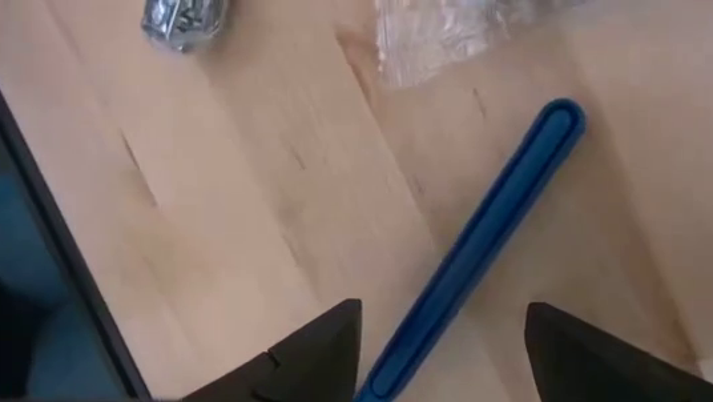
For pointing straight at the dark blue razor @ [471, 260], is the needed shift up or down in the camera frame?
Move the hand up.
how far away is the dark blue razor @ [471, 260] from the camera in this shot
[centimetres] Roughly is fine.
I'd estimate 10 centimeters.
